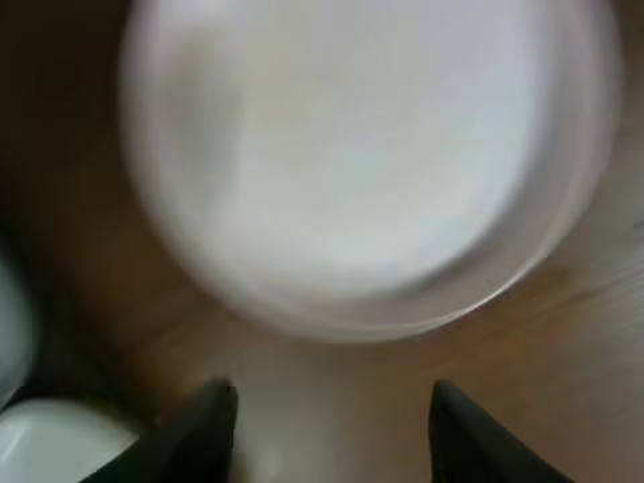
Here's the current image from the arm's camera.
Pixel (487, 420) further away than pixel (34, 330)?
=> no
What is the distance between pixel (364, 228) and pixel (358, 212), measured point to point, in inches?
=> approximately 0.3 inches
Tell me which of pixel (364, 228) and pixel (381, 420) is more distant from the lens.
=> pixel (381, 420)
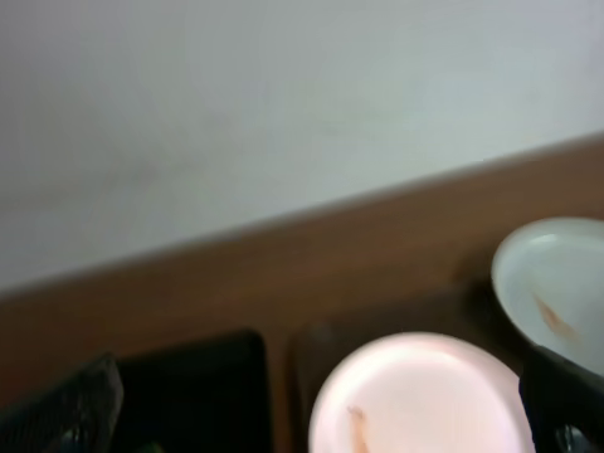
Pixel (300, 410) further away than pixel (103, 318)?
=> no
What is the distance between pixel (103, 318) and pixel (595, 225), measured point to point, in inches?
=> approximately 23.8 inches
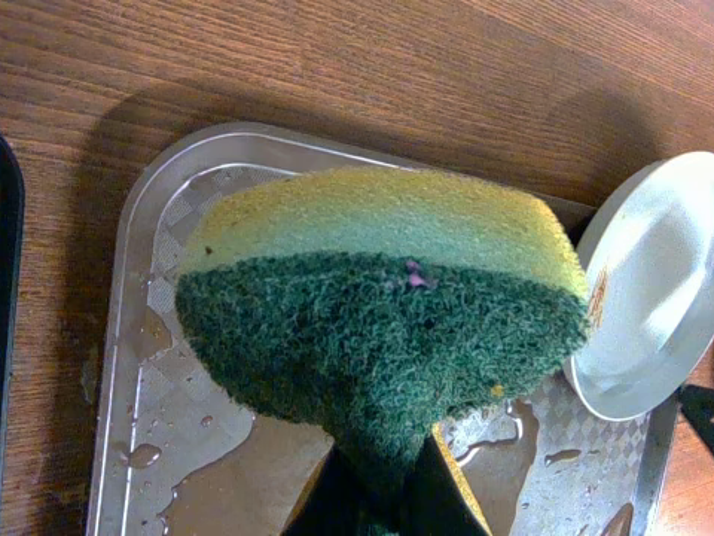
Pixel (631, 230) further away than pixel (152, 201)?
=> yes
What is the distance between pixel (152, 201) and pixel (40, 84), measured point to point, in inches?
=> approximately 2.0 inches
